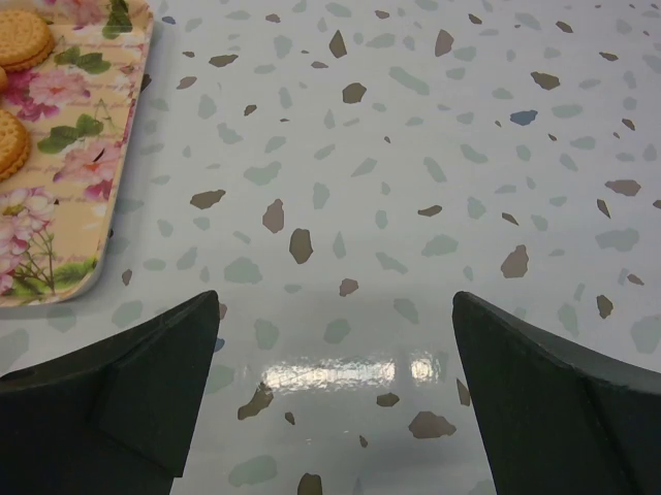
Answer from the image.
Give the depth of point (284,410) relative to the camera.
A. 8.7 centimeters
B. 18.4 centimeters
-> B. 18.4 centimeters
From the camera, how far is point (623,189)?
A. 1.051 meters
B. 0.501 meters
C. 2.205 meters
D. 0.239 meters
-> D. 0.239 meters
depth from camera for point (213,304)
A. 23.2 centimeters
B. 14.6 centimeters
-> B. 14.6 centimeters
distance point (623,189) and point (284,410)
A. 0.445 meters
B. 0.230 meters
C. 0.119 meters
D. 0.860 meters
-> B. 0.230 meters
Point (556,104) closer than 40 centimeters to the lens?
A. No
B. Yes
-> B. Yes
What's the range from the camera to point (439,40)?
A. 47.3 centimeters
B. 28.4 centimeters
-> B. 28.4 centimeters
